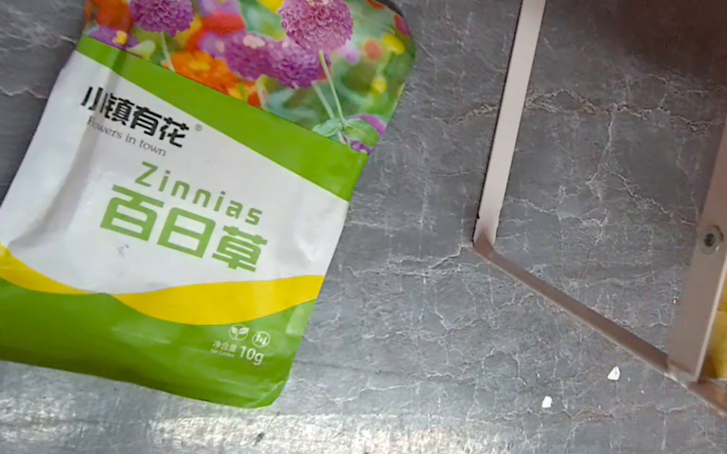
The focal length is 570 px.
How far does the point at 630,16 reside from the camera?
0.28 m

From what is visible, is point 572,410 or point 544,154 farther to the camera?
point 572,410

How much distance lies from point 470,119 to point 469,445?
6.56 inches

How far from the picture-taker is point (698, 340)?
13.5cm

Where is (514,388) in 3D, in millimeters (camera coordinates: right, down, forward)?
(86, 85, 314)

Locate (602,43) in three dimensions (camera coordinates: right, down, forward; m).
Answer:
(0.127, -0.092, 0.285)

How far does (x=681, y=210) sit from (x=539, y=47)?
0.13 m

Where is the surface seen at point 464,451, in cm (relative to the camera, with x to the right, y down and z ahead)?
(5.7, 11.6, 31.5)

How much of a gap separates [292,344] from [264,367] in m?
0.01

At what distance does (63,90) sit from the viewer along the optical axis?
9.27 inches

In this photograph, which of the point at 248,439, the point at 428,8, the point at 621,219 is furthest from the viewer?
the point at 621,219

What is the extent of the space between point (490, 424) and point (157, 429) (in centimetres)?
16.0

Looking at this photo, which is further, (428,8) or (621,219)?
(621,219)

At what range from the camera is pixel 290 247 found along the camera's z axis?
26.6cm

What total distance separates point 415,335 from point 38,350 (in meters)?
0.15

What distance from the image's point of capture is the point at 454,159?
11.09 inches

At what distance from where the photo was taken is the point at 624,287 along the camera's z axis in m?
0.32

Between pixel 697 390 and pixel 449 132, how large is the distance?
6.78 inches

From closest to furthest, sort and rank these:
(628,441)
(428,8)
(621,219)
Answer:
(428,8)
(621,219)
(628,441)

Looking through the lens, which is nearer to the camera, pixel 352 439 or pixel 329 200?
pixel 329 200

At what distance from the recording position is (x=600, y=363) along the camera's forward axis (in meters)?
0.32

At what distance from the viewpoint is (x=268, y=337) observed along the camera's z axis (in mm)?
275

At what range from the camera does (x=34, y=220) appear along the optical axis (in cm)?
24.7
